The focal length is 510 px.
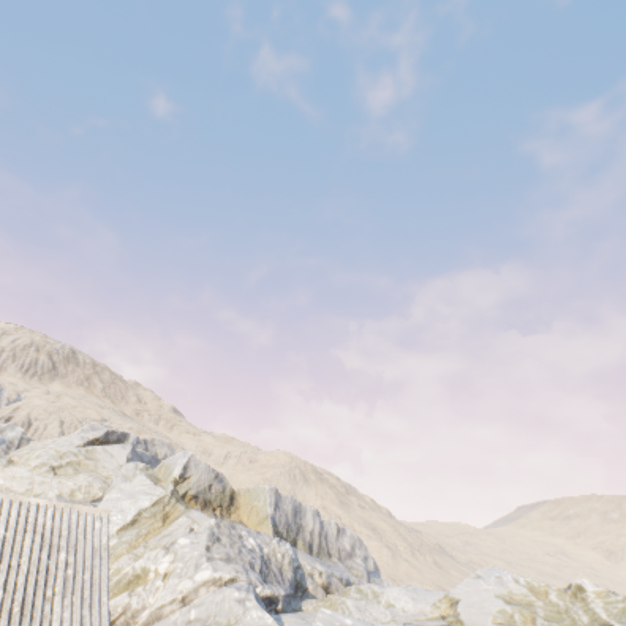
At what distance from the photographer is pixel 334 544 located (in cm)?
3772

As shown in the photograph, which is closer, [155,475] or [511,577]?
[511,577]

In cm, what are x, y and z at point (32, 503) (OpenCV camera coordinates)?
(-652, 443, 1062)

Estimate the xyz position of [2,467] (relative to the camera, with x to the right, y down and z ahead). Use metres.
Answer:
(-24.50, 12.18, 36.05)

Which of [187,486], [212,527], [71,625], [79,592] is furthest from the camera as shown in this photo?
[187,486]

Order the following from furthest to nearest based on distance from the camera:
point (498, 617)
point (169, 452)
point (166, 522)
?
point (169, 452)
point (166, 522)
point (498, 617)

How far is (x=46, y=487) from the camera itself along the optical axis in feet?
114

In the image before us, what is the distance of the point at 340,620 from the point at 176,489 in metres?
18.5

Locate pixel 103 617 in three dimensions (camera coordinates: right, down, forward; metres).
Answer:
(-4.28, 6.20, 9.28)

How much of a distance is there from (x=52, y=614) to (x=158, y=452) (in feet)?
143

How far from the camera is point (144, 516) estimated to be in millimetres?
30241

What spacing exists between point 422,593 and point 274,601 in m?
7.47

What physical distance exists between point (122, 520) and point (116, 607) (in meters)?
9.74

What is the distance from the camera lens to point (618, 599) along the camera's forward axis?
1866cm

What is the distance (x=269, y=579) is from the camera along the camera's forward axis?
24.9m

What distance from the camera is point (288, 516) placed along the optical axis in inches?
1359

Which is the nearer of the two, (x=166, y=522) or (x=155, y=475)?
(x=166, y=522)

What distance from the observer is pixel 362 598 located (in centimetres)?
2532

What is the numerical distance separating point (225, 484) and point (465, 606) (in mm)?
19127

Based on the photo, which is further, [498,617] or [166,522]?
[166,522]

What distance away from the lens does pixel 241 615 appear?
18015 millimetres

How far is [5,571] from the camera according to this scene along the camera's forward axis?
896cm

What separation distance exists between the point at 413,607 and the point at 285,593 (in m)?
6.15
